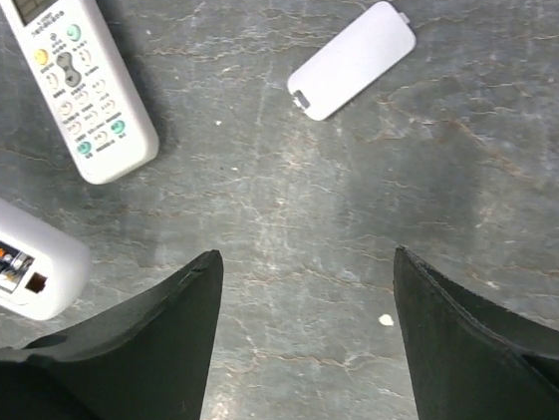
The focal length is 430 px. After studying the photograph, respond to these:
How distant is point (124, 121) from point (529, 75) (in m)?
0.195

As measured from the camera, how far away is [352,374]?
232 millimetres

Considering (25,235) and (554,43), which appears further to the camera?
(25,235)

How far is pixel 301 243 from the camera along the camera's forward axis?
0.229 m

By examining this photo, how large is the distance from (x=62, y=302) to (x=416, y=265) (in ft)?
0.588

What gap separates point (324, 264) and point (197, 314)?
11.8cm

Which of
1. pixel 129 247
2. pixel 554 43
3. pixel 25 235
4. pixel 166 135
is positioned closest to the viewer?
pixel 554 43

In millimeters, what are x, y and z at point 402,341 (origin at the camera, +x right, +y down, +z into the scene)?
(64, 68, 219)

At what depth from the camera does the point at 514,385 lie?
0.193ft

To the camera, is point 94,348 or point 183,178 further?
point 183,178

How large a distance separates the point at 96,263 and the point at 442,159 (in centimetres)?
21.6

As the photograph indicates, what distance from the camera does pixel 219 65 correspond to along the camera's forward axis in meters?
0.227

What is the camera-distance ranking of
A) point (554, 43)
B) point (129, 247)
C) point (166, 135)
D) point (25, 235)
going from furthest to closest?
point (129, 247) → point (166, 135) → point (25, 235) → point (554, 43)

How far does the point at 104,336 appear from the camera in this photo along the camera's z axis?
0.079 metres

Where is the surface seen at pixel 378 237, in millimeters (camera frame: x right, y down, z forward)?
(50, 14, 214)

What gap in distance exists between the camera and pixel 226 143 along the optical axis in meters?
0.234

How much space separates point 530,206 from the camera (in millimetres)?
188

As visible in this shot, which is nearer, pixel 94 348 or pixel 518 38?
pixel 94 348

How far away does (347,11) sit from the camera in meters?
0.201

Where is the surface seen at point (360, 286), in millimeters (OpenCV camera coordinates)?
(42, 40, 222)

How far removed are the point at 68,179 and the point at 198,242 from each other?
0.312 feet

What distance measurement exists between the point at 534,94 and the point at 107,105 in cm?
20.6

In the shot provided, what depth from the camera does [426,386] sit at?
0.104 meters
